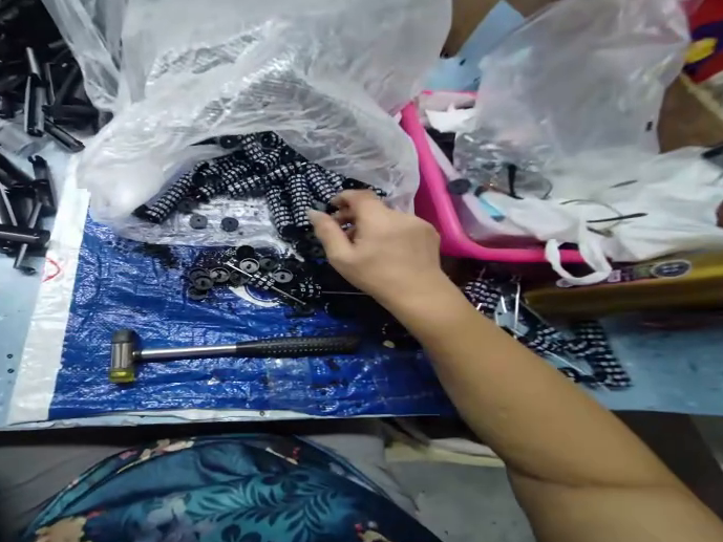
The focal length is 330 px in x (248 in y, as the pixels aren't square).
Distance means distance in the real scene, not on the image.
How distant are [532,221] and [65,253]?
0.476 metres

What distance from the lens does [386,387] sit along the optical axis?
0.383 meters

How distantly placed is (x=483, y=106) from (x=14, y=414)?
68.2 cm

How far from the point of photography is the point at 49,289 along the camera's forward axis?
0.236 metres

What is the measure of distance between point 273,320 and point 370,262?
0.450 feet

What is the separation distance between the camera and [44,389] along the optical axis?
0.217m

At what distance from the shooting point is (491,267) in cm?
48.8

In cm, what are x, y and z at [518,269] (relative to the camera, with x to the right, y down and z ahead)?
(16.9, -0.3, 50.8)

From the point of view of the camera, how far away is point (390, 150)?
0.879ft

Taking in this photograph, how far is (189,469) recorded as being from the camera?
0.258 m

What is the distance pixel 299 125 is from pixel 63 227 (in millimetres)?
292

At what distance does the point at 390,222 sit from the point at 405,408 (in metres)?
0.255

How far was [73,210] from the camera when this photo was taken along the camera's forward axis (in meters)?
0.276

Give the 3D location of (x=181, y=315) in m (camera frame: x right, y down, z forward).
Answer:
(-0.176, 0.064, 0.304)

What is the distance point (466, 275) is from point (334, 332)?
0.190 m

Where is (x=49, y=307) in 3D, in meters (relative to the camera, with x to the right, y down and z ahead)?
(-0.292, 0.051, 0.235)

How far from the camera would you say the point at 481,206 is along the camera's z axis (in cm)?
42.7

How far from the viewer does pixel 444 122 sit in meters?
0.493
